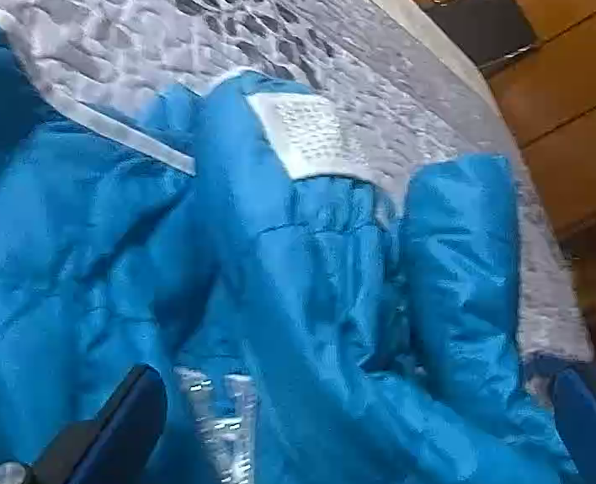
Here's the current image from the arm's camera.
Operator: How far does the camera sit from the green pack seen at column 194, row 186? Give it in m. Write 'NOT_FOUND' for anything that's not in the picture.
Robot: NOT_FOUND
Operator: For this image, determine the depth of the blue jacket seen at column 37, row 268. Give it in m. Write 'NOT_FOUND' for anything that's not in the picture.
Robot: 0.138
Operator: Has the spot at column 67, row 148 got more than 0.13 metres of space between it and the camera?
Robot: Yes.
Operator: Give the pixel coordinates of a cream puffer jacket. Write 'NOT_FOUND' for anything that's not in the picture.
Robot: NOT_FOUND
